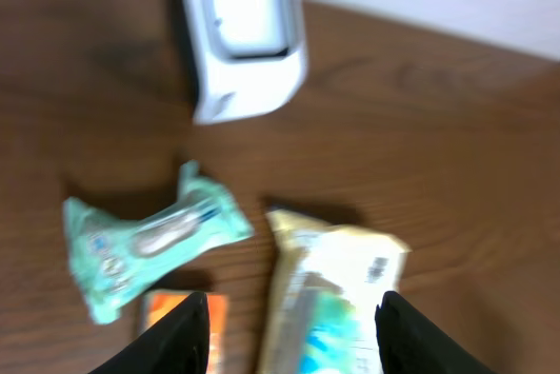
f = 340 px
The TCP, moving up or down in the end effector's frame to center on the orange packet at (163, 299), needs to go 89 mm down.
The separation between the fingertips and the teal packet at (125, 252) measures 146 mm.
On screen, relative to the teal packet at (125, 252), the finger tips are lower.
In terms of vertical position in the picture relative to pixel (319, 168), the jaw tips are further down.
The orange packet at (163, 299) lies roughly 155 mm from the fingertips.
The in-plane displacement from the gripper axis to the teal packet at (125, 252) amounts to 98 mm left and 50 mm down.
